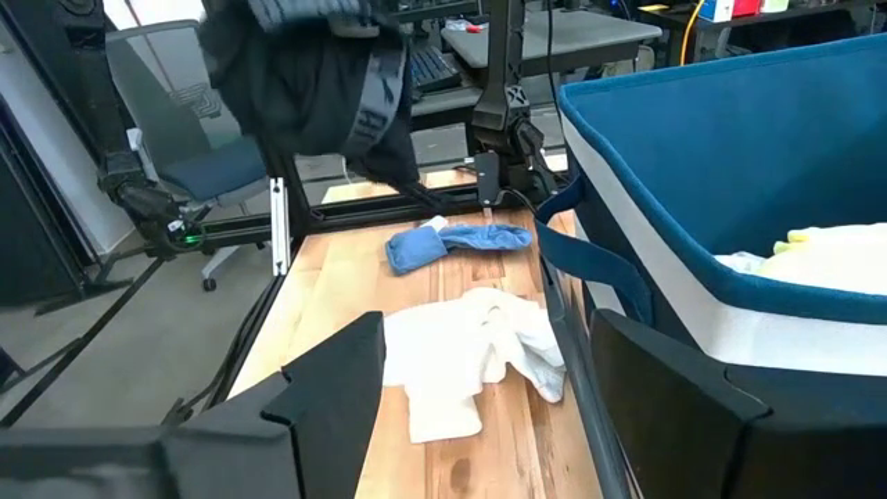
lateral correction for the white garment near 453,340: 1.0 cm left
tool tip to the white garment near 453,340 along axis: 29.7 cm
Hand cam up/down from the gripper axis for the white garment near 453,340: Down
